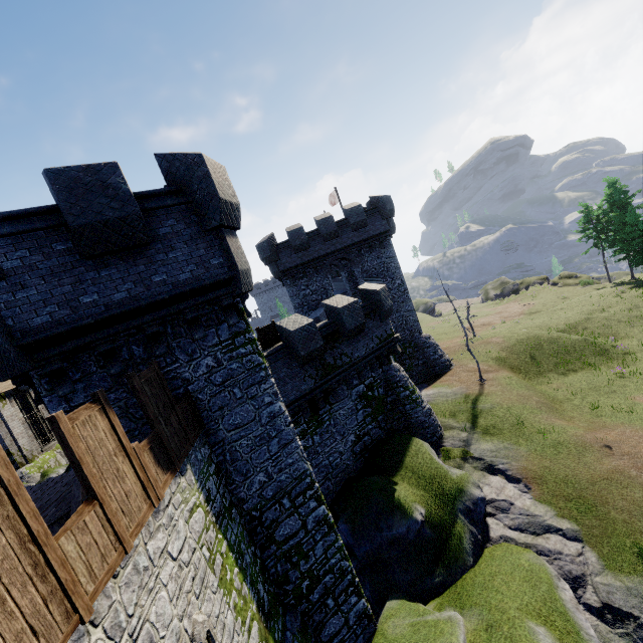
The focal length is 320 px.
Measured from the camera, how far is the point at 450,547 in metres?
12.8

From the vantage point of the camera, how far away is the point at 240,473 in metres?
8.93

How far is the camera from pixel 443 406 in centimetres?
2183

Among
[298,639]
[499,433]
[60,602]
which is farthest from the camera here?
[499,433]

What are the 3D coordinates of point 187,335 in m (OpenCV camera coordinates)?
(-3.54, 0.36, 8.49)

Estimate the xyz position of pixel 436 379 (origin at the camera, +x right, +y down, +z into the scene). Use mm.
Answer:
(9482, 4762, 26500)

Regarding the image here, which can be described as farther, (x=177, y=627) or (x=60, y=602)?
(x=177, y=627)

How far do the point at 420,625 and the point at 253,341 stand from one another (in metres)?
10.5

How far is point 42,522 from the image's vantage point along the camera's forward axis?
139 inches

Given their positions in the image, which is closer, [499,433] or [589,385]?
[499,433]

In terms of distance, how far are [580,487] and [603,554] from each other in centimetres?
266

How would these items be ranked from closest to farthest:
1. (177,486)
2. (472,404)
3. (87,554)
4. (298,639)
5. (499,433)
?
(87,554) < (177,486) < (298,639) < (499,433) < (472,404)

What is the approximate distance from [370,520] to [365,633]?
4.02m

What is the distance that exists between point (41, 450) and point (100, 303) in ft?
89.2

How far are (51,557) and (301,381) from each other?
12.2 m

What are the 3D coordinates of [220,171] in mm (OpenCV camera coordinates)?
(-2787, -4146, 8875)

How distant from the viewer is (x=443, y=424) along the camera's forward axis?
20.2 meters

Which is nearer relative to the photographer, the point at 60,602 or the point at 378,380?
the point at 60,602

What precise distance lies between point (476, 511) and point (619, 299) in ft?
105

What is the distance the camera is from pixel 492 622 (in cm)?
951

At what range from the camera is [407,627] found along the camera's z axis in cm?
1034

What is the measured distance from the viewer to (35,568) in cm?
333

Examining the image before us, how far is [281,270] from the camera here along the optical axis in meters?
26.3
